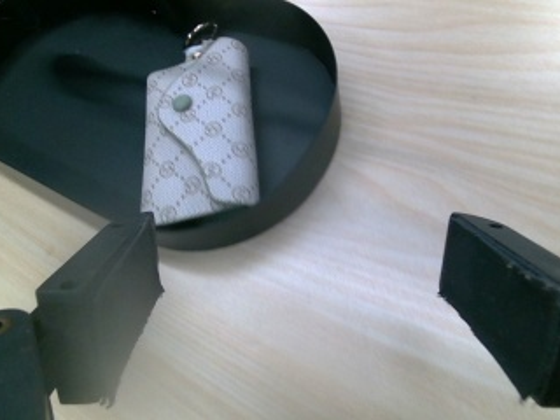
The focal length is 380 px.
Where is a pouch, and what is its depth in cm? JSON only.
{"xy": [202, 132], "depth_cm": 18.8}
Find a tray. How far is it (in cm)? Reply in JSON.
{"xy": [315, 165], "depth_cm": 17.9}
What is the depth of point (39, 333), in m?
0.066
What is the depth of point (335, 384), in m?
0.155
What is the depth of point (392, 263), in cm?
16.8
